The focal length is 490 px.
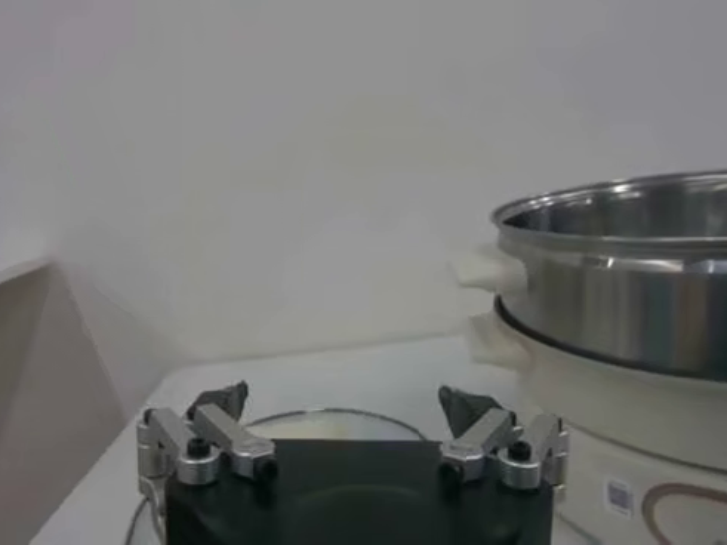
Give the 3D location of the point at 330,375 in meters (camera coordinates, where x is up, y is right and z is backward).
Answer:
(-0.141, -0.046, -0.668)

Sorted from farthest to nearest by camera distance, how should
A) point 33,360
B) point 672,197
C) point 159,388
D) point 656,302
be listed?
point 33,360
point 159,388
point 672,197
point 656,302

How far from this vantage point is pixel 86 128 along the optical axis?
67.3 cm

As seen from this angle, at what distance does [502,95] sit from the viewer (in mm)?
673

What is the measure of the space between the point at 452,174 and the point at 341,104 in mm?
183

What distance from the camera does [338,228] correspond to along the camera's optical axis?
713 millimetres

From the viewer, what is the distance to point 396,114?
677 millimetres

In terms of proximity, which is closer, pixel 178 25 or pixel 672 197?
pixel 672 197

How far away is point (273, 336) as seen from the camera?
29.56 inches

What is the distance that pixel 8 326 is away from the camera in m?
0.742

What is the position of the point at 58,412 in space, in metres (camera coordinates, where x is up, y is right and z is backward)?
(-0.237, -0.517, -0.781)

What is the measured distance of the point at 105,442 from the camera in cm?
79.7

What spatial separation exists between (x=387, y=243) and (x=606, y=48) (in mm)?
383

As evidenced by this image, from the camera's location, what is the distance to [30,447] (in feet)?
2.622

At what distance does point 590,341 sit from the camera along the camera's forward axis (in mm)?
300

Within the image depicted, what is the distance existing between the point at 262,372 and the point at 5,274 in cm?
37.3

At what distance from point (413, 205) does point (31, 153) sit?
0.567 m

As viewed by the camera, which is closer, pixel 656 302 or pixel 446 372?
pixel 656 302

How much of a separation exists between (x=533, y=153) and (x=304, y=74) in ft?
1.097

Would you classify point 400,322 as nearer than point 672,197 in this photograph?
No

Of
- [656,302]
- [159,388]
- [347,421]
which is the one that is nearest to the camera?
[656,302]

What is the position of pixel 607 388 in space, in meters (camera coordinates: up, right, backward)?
(-0.070, 0.146, -0.302)

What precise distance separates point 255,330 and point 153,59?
16.39 inches
